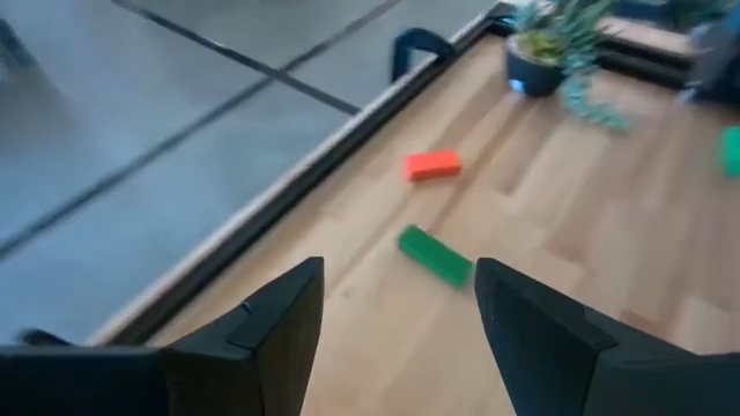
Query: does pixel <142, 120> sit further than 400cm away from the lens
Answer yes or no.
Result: No.
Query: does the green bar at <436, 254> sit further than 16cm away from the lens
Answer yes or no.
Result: Yes.
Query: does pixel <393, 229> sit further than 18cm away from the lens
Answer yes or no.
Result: Yes.
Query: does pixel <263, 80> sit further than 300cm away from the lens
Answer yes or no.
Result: No.
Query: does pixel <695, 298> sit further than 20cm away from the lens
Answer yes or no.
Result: Yes.
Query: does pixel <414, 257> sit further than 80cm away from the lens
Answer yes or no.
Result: No.
